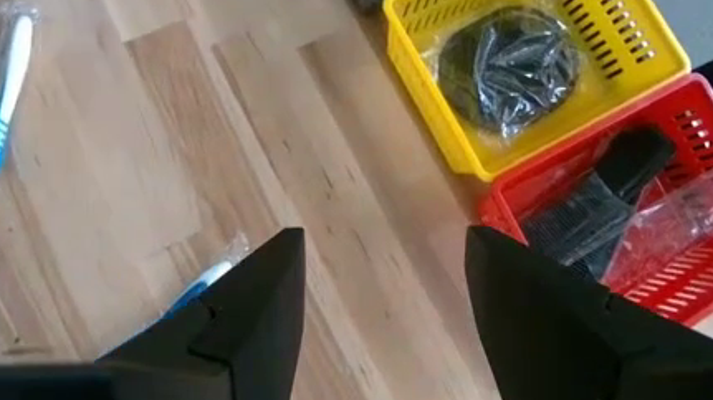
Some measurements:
**Question:** In a straight line, how far is the red bin @ 647,214 from the fingertips? No need to be exact. Tell me briefly.
**Answer:** That's about 269 mm.

